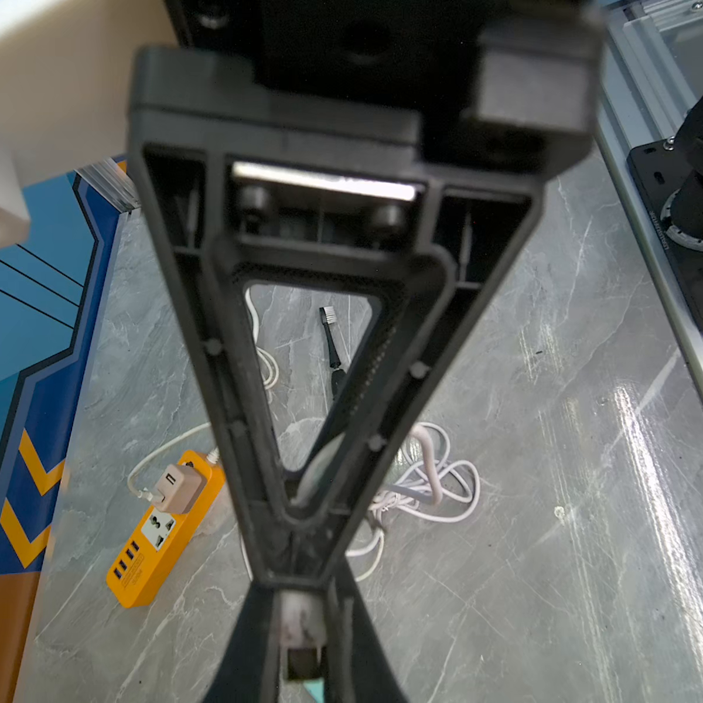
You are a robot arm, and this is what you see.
finger-to-orange power strip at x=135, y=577 gap - 41.5 cm
